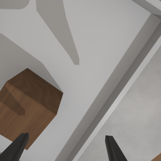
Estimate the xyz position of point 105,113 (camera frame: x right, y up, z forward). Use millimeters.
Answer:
(31, -42, 183)

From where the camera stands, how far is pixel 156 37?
0.16 m

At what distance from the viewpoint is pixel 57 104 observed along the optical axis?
164 millimetres

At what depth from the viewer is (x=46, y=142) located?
22.5 centimetres

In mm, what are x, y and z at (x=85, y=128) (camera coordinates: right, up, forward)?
(8, -70, 216)

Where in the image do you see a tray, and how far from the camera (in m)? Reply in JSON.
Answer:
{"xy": [55, 50], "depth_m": 0.181}

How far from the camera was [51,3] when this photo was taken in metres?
0.16

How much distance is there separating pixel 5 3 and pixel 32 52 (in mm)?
61

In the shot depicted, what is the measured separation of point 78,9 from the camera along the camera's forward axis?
166 mm

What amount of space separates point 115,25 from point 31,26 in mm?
99

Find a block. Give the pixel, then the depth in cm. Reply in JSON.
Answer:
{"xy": [23, 107], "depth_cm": 14.2}

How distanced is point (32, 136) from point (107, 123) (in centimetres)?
11.0

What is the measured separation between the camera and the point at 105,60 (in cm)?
18.4

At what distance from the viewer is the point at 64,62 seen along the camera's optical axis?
185 millimetres

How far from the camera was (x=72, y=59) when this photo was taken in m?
0.18
